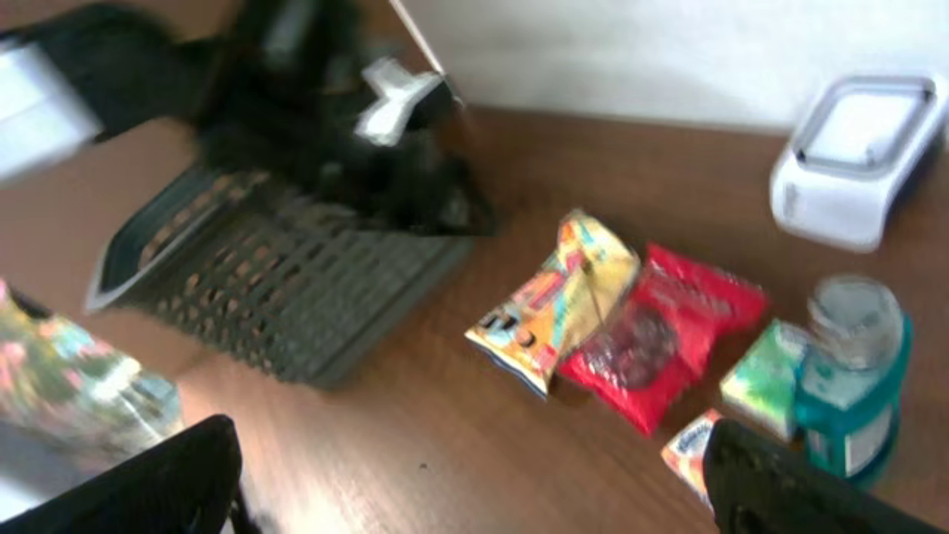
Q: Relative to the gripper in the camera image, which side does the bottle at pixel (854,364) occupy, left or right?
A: Right.
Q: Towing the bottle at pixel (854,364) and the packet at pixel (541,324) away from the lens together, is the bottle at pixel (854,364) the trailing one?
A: Yes.
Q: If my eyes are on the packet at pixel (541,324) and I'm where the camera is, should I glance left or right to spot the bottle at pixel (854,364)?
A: Right.
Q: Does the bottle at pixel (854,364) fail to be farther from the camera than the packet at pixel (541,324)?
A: Yes.
